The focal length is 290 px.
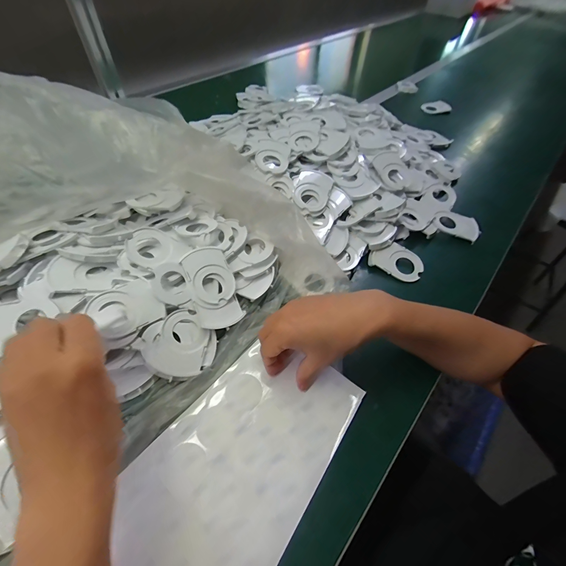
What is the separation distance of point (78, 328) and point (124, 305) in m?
0.107

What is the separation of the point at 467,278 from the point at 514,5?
1.847 meters

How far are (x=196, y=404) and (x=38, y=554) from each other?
0.157 m

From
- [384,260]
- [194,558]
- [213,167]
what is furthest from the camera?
[384,260]

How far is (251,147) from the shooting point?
1.648ft

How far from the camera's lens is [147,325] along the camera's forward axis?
1.059 ft

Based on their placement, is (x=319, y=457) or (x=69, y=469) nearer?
(x=69, y=469)

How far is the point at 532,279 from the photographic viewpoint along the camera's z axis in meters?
1.412

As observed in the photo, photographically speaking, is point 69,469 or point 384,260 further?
point 384,260

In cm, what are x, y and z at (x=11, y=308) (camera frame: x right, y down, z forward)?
(-27.7, 2.6, 29.2)

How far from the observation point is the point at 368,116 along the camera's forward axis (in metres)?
0.576

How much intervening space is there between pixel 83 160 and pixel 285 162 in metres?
0.276

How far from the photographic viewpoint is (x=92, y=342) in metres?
0.215

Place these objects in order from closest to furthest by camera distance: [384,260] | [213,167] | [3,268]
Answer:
[3,268]
[213,167]
[384,260]

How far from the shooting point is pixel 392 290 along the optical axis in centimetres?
42.4

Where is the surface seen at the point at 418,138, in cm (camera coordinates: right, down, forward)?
(30.1, -32.0, 63.6)

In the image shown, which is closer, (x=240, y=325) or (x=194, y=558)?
(x=194, y=558)

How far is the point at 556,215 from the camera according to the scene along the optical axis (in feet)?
3.387

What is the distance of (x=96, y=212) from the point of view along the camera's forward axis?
41.5 cm

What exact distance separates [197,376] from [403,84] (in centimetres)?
97.9

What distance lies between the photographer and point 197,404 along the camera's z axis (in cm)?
31.2

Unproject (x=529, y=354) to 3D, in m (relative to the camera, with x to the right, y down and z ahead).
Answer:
(0.257, 0.074, 0.298)

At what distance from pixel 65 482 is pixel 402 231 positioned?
488mm
